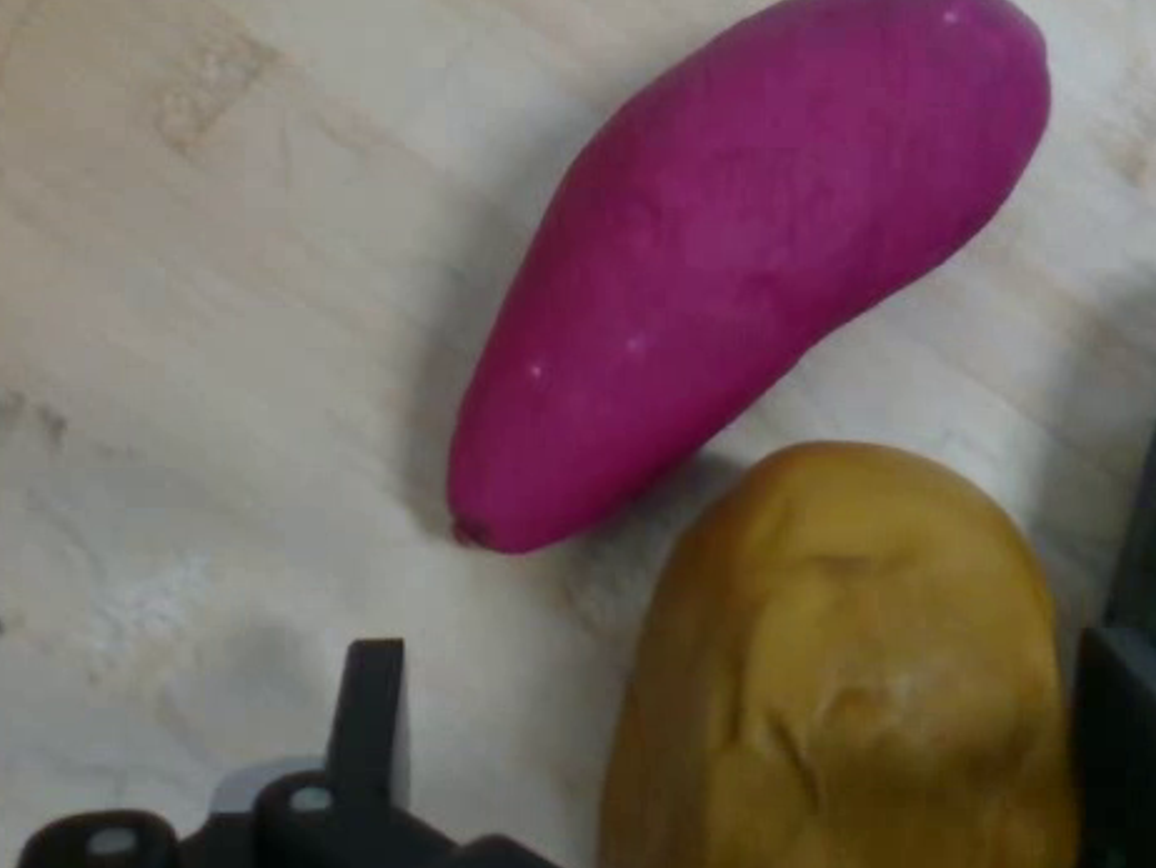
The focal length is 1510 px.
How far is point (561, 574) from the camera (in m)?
0.231
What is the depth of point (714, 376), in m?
0.208
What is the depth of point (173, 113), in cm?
23.7
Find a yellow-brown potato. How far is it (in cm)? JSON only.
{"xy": [844, 739], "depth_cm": 17.5}
